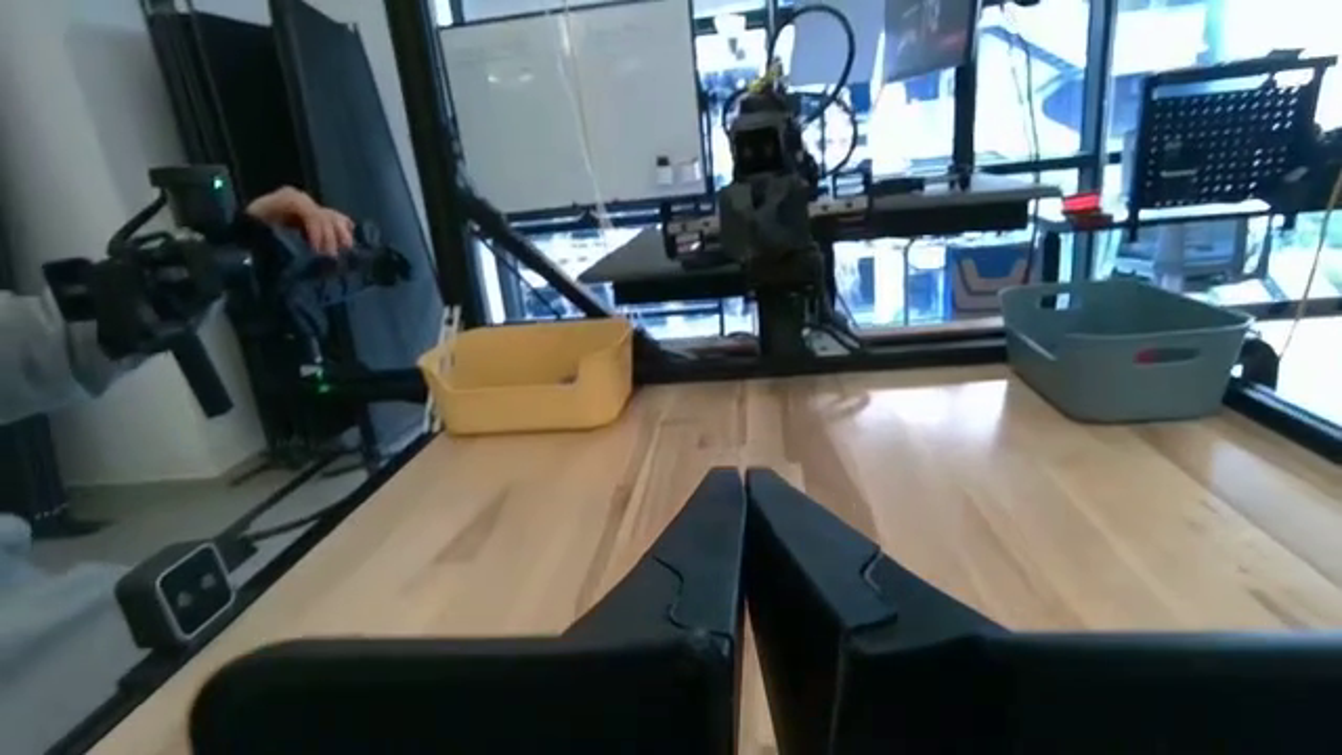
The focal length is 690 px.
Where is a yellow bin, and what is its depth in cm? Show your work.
Pixel: (525, 389)
Opposite edges: (428, 384), (631, 371)
Span in pixels = √((631 - 428)² + (384 - 371)²) = 203 px
True span ≈ 19.6 cm
Distance = focal length × true span / span in pixels = 690 × 19.6 / 203 = 66.6 cm
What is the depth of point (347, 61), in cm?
264.1
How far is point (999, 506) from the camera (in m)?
0.461
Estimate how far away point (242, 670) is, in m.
0.036
